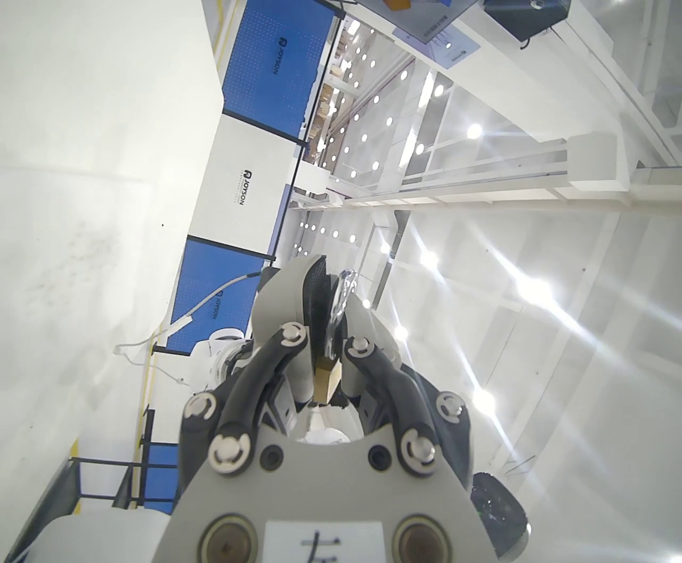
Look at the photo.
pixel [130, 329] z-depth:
0.409 m
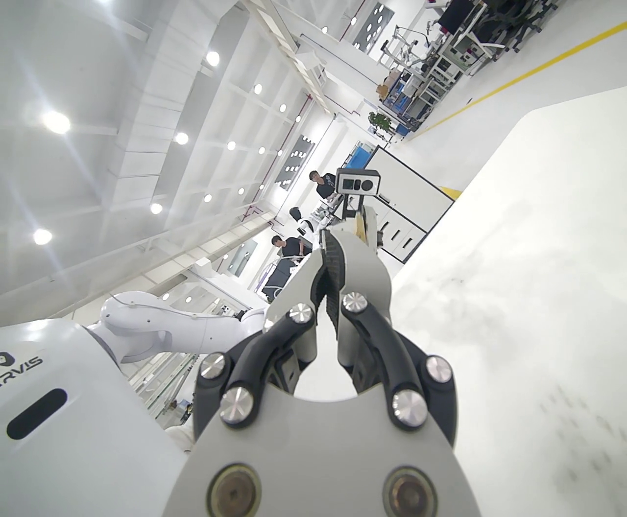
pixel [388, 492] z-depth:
0.043 m
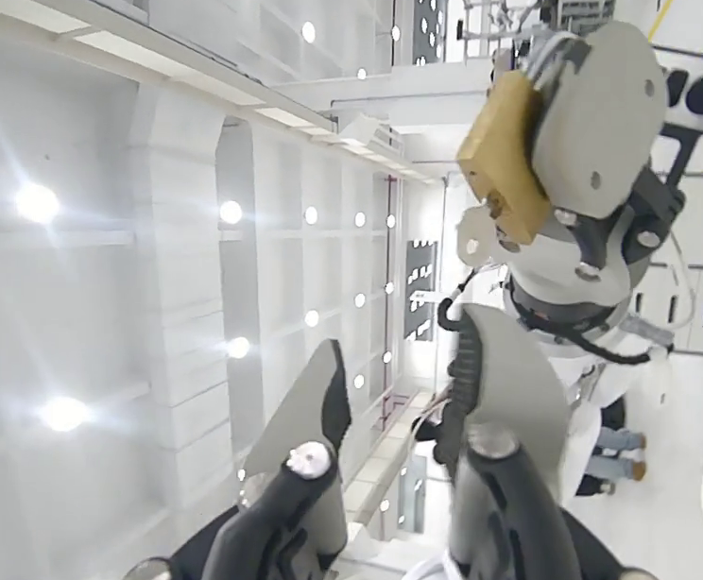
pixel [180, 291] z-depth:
3.772 m
